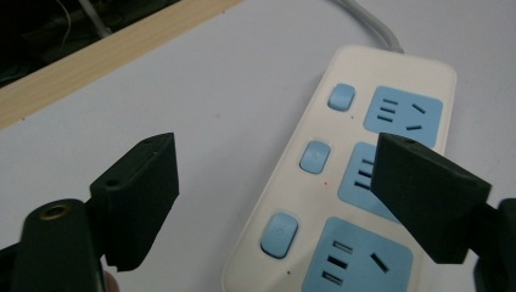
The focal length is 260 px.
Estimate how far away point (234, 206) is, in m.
0.154
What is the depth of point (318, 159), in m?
0.132
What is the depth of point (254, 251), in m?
0.111
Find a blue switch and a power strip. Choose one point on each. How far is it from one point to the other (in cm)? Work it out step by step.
Blue switch: pixel (280, 231), depth ~ 11.3 cm
Power strip: pixel (325, 241), depth ~ 11.0 cm
Offset across the image ~ 1.9 cm
Depth offset = 11.3 - 11.0 = 0.3 cm
Distance = sqrt(offset across the image**2 + depth offset**2) = sqrt(1.9**2 + 0.3**2) = 1.9 cm
